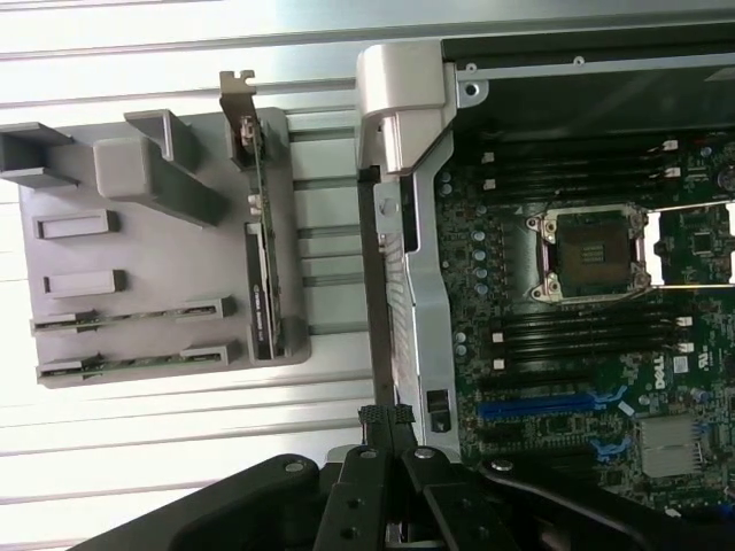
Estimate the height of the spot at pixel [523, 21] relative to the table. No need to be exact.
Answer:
about 0 inches
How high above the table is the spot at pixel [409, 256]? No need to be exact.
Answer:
about 6 inches
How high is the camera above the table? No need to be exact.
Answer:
about 15 inches
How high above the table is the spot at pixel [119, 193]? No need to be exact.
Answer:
about 6 inches
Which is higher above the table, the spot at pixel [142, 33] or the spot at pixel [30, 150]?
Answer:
the spot at pixel [30, 150]
